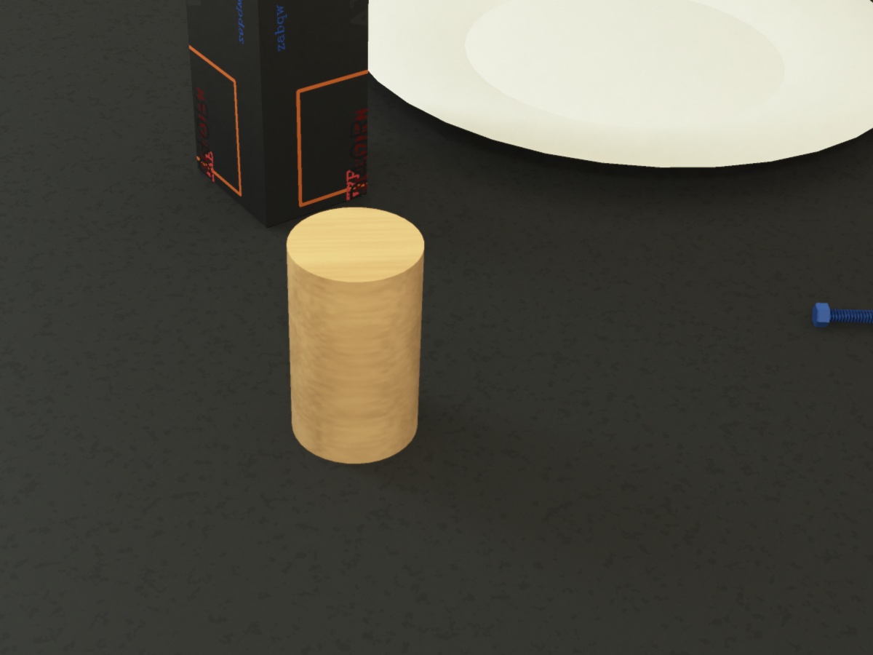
The cylinder at pixel <355, 332> is how far from the camera in inches?
=> The camera is 13.5 in from the cylinder at pixel <355, 332>.
Let me know whether the spot at pixel <642, 271> is farther from the camera than 8 in. Yes or no?
=> Yes.
Order the spot at pixel <225, 17> and the spot at pixel <420, 73> by distance to the camera: which is closest?
=> Closer: the spot at pixel <225, 17>
What's the range from the camera to the spot at pixel <337, 252> in inches?
=> Roughly 13.6 in from the viewpoint.
What is the depth value of the spot at pixel <257, 3> in inches?
=> Roughly 16.2 in from the viewpoint.
The spot at pixel <273, 108> — depth in inches?
=> About 17.1 in.
The spot at pixel <308, 333> — depth in inches?
=> About 13.7 in.
In three-dimensional space, how far apart are the spot at pixel <308, 333> and the cylinder at pixel <355, 332> in inches?
=> Estimated: 0.5 in.
